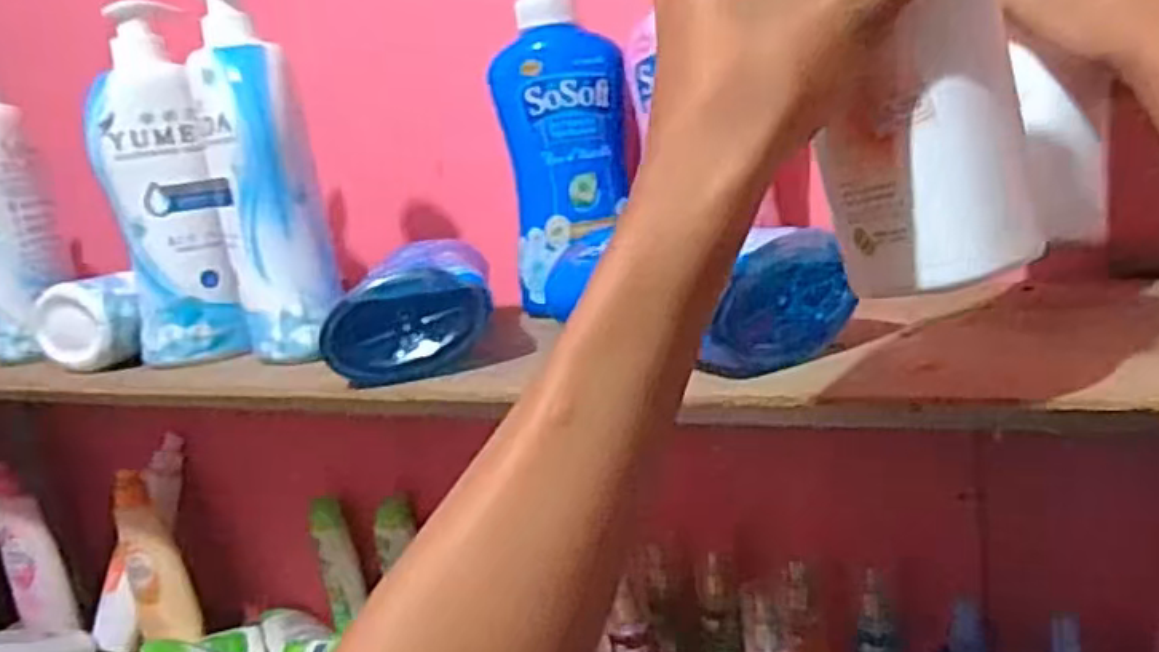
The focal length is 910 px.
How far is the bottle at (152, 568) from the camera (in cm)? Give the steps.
Endpoints: (132, 470), (176, 642)
True size ≈ 18.6 cm
Size in pixels = sqrt((176 - 132)^2 + (642 - 470)^2) = 178 px
Distance from the camera = focal length * true size / size in pixels = 910 * 18.6 / 178 = 95.1 cm
